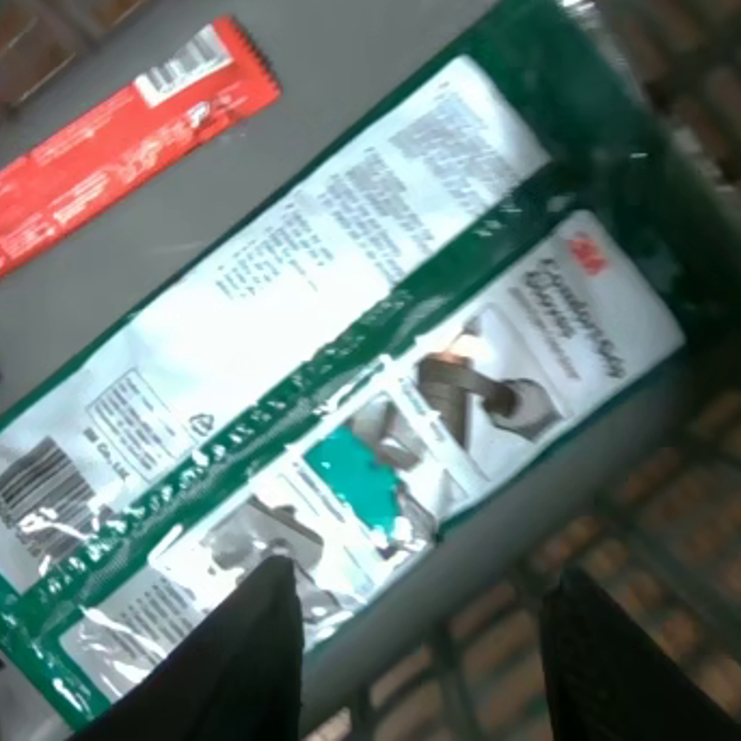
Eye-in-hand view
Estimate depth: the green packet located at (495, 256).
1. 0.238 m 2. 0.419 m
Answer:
1.
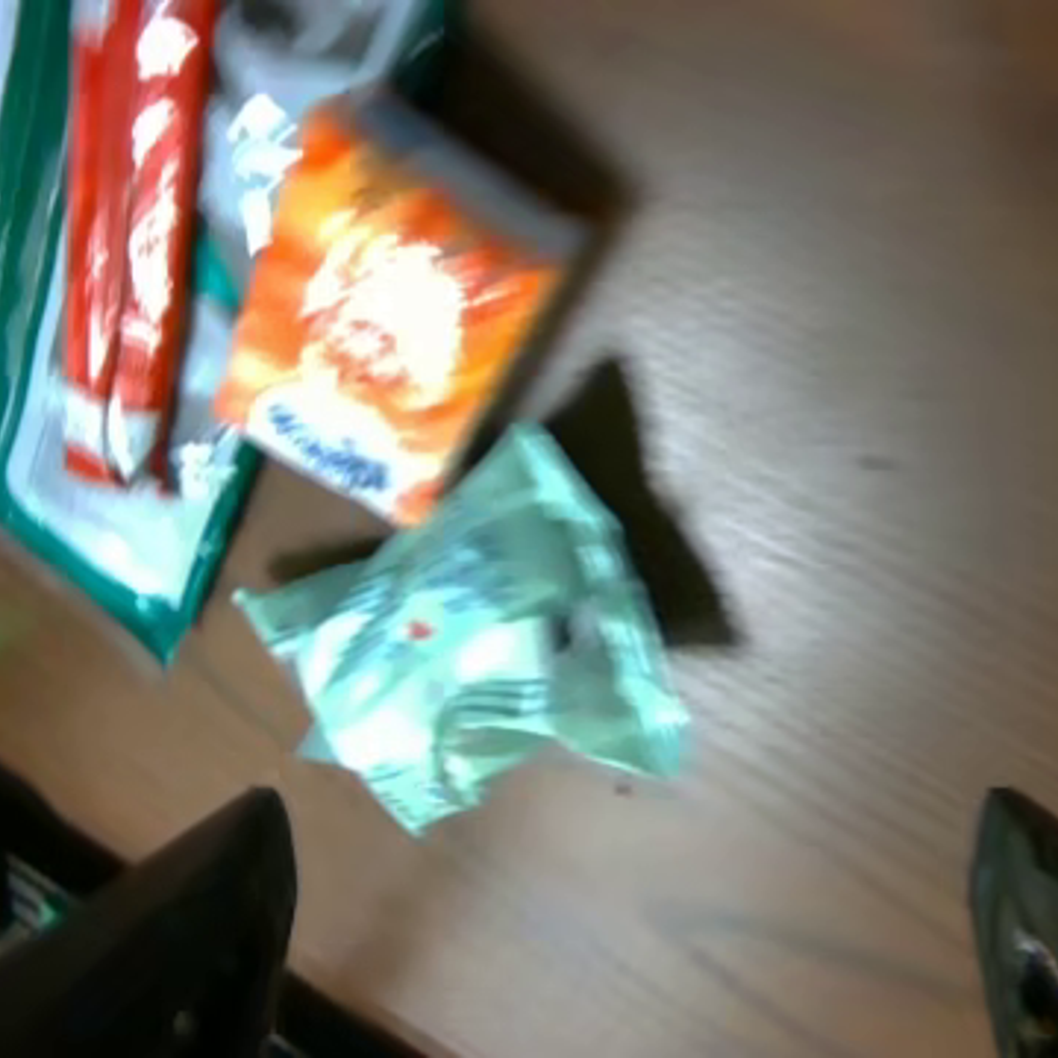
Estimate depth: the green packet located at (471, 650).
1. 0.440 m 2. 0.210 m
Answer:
2.
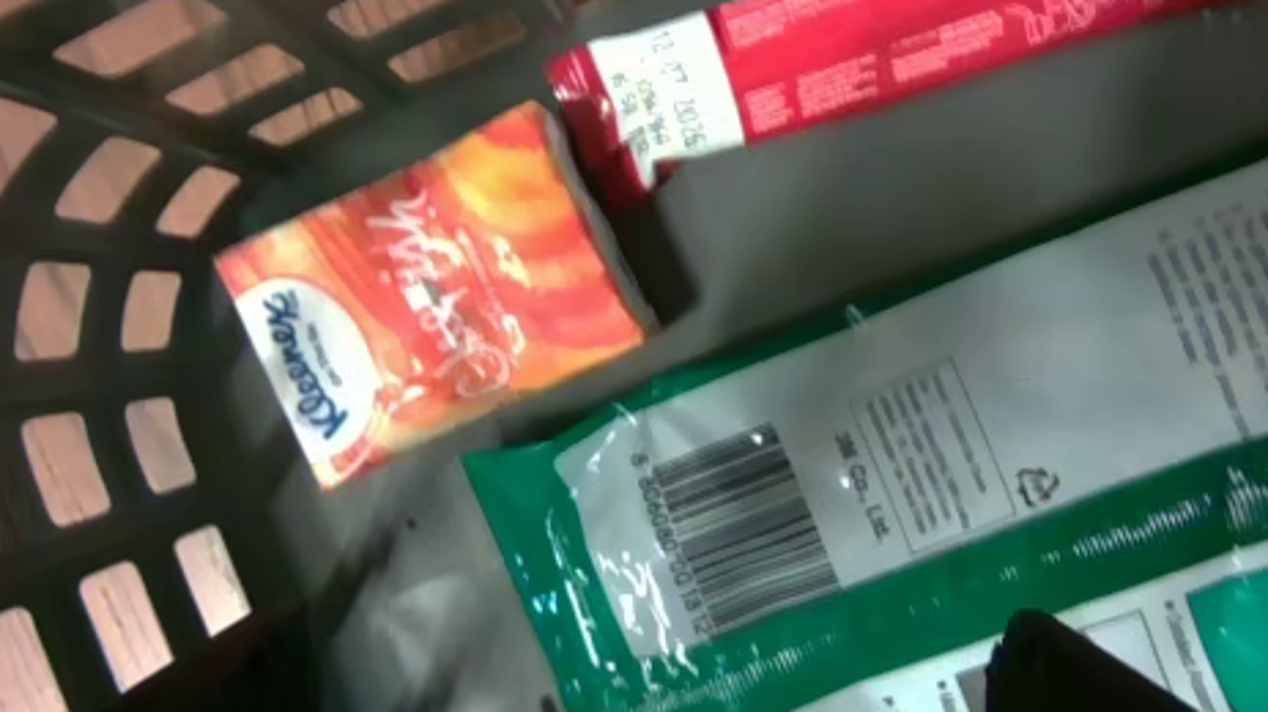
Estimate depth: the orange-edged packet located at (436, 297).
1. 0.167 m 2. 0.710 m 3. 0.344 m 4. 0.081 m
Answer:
1.
